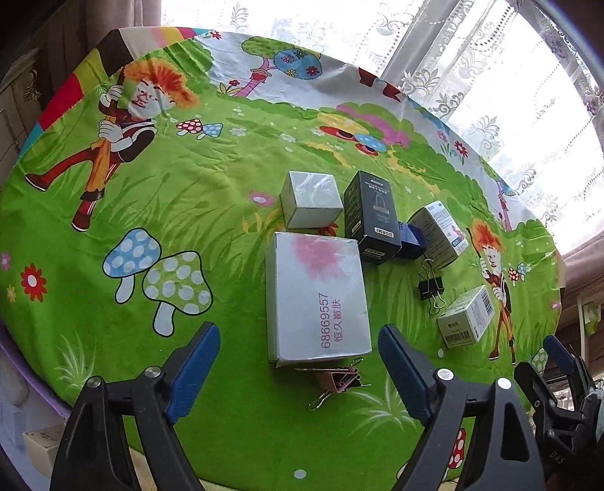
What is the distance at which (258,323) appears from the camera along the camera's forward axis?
16.4 cm

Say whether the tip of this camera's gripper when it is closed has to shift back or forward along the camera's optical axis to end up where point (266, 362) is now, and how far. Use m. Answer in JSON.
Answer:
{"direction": "forward", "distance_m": 0.023}

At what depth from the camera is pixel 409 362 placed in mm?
76

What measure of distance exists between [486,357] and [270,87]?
530 mm

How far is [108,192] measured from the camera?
16.9 centimetres

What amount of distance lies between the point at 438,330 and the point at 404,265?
0.265ft

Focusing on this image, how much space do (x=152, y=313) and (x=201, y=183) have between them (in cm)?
12.7

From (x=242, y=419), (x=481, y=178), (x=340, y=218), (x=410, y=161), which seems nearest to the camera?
(x=242, y=419)

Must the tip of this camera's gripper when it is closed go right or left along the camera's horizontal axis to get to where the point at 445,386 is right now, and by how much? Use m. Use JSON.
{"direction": "right", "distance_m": 0.051}

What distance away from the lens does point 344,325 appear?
14.6cm

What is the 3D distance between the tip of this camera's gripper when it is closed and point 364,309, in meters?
0.052

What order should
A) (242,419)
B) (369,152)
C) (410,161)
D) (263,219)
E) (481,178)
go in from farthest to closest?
(481,178) → (410,161) → (369,152) → (263,219) → (242,419)

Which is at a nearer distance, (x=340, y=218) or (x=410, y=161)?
(x=340, y=218)

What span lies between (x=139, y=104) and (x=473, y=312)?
455 millimetres

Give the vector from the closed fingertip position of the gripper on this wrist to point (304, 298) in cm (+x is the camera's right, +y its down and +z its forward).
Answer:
(0.5, -1.1, 1.5)

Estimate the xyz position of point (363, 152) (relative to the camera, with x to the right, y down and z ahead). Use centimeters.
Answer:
(9.6, -15.7, 30.1)

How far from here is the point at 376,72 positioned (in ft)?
1.264

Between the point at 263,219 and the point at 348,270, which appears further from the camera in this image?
the point at 263,219

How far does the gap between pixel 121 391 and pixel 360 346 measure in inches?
5.42

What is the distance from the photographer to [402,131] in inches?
13.85

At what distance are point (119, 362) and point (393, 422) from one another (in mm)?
227

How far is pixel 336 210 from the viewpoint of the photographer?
0.190 metres

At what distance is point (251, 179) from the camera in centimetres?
21.8

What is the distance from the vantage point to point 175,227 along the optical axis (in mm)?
175

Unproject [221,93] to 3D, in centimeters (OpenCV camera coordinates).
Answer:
(-11.9, -26.0, 27.9)

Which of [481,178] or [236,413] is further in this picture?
[481,178]

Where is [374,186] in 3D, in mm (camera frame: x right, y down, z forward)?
(74, -72, 208)
